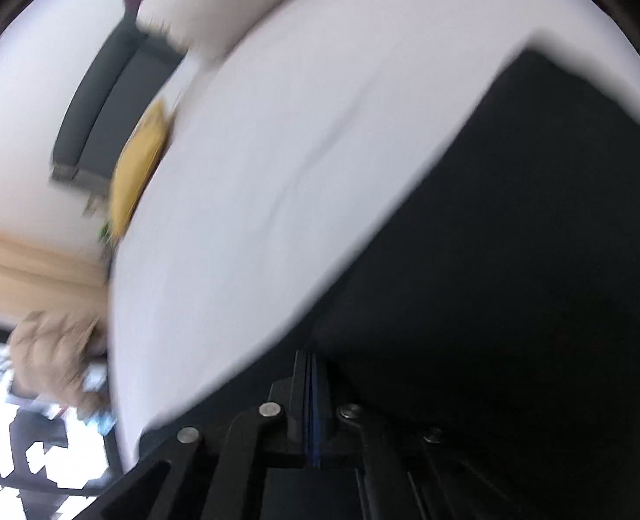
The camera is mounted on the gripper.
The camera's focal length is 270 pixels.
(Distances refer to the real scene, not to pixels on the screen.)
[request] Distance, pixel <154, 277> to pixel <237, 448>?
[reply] about 34.1 centimetres
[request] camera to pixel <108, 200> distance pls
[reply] about 136.3 centimetres
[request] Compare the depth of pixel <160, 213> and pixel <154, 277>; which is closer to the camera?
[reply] pixel <154, 277>
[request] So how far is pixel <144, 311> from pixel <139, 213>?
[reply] about 40.6 centimetres
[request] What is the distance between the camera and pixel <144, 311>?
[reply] about 33.3 centimetres
